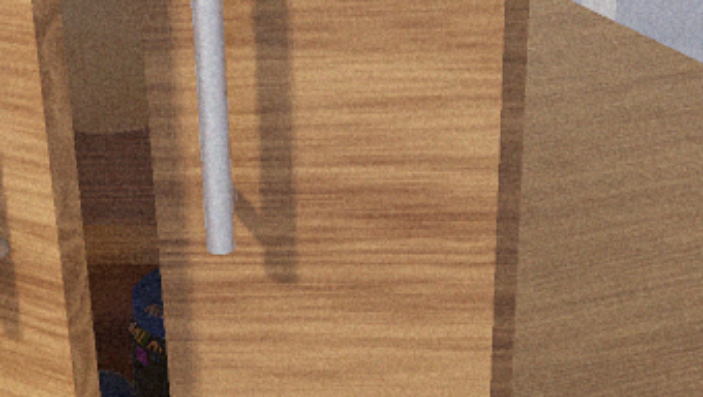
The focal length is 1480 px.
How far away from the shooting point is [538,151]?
1274 millimetres

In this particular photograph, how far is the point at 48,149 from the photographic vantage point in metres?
0.507

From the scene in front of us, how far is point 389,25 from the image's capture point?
0.552 meters

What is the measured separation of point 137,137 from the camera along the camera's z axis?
2.280ft

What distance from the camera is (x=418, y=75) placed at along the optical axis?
1.835ft

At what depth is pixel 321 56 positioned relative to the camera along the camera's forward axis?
55.7 cm

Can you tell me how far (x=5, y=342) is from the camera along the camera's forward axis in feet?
1.824
